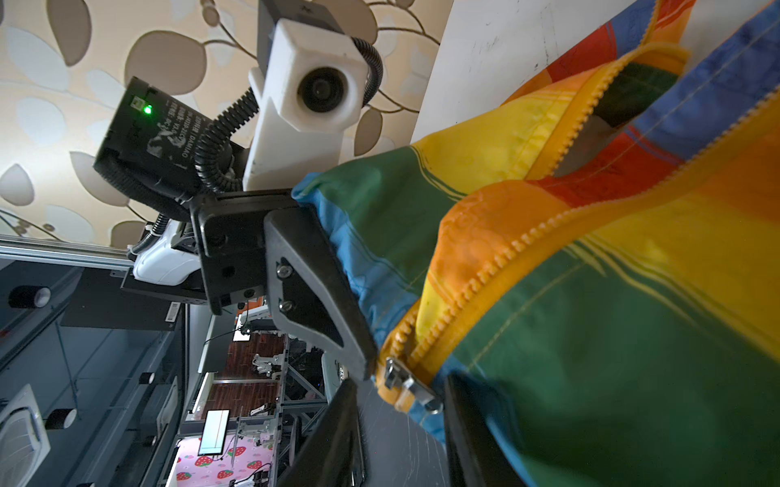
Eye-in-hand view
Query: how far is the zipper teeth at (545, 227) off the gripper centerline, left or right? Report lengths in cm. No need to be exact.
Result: right: 5
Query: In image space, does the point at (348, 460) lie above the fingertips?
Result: No
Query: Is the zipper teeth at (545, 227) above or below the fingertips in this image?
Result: Above
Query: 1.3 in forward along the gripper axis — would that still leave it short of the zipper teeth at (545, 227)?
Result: No
